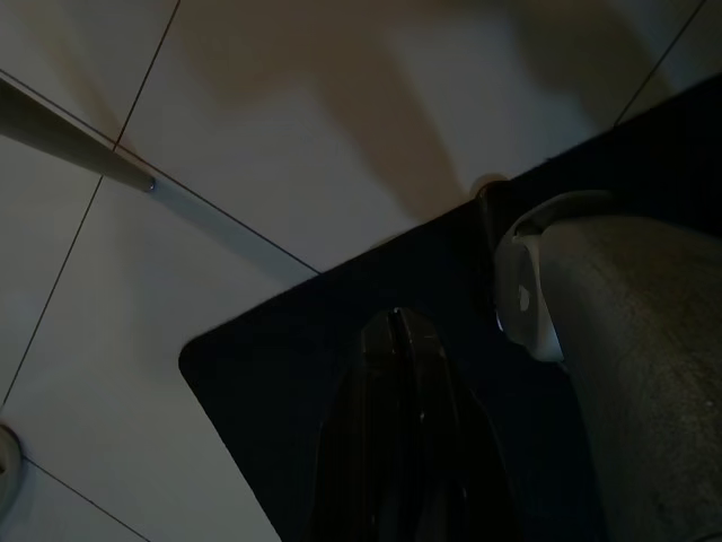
Work out how far point 98,512 is from the camera's viewpoint. Reply in plain English.

Roughly 74.0cm from the viewpoint.

Based on this photo, what's the distance between point 120,514 and point 68,479? Reply in plain English.

About 10.2cm, straight-line.

the camera and point 120,514 more than 30cm apart? Yes or no?

yes

If I'm looking through this camera, how far away is point 695,338? Reply in plain English.

11.6cm from the camera.

Based on this photo, what's the distance between point 94,168 and point 386,366? Reply in plain English.

The distance is about 51.7cm.

Please tell me the depth of point 94,168 as seen from the camera. Reply in plain English.

Depth: 48.8cm.

I want to know how far point 386,366 is from the camera. Reply in plain English.

Close to 8.0cm.

Could you estimate how far point 188,379 is from the camera? Reply in plain English.

66.8cm, roughly.

